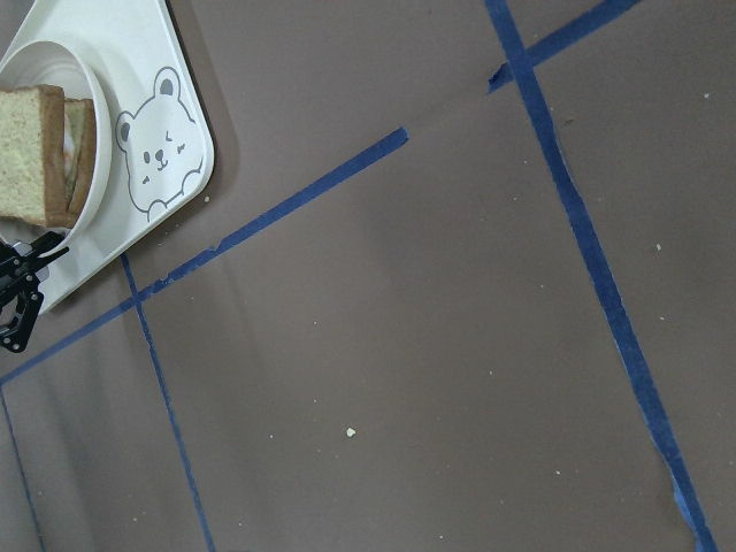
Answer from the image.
> Who's farther from the camera here, point (153, 524) or point (309, 178)?
Point (153, 524)
> Of point (165, 380) and point (703, 491), which lies nearer to the camera?
Point (703, 491)
> i need the depth for point (167, 18)
(in cm)
41.4 cm
